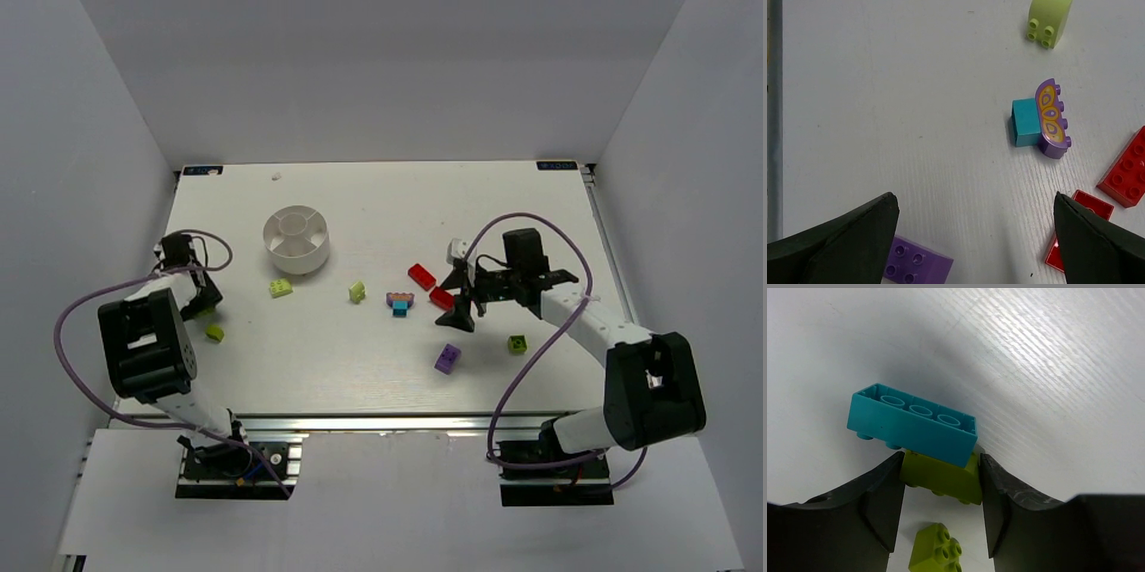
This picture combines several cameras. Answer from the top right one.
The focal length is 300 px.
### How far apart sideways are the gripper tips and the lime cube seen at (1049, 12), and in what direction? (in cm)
right: 6.0

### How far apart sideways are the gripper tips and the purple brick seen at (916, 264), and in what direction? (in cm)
left: 4.9

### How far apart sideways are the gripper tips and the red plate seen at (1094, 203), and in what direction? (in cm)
right: 9.1

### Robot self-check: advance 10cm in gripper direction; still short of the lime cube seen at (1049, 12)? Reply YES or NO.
YES

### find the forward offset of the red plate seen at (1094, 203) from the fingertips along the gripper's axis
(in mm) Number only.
45

